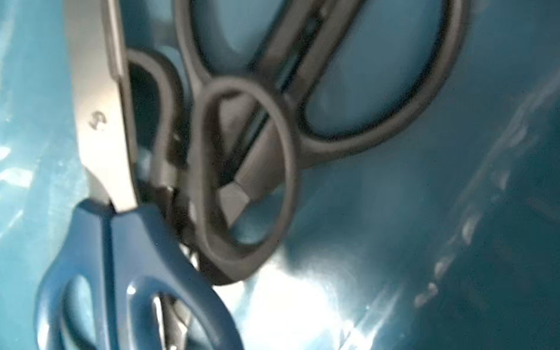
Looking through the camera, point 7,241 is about 11.0 cm away.
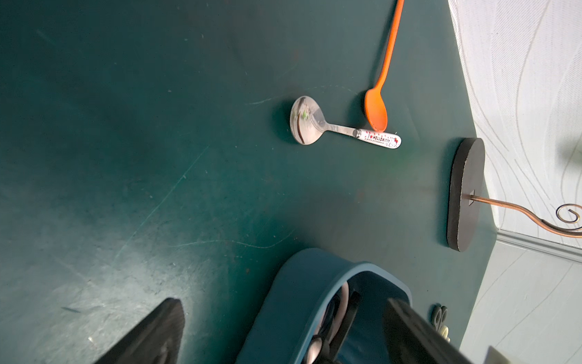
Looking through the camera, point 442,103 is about 36.8 cm away.
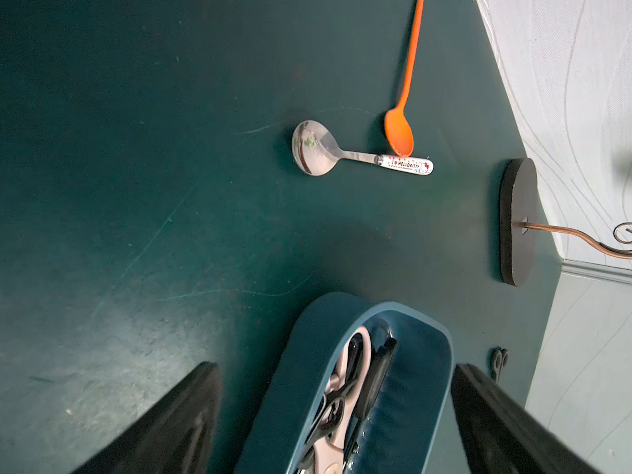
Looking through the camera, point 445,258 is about 33.4 cm away.
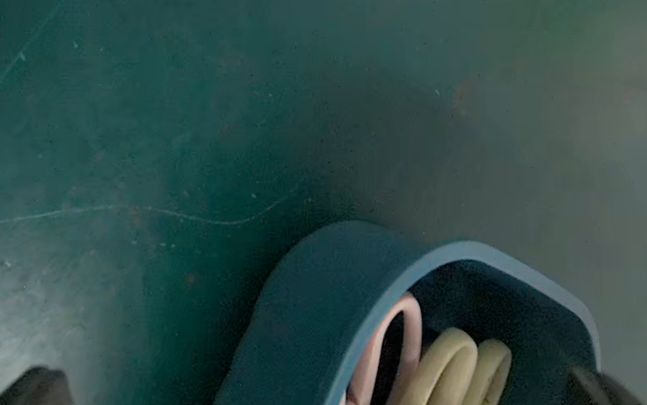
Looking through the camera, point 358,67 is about 22.6 cm away.
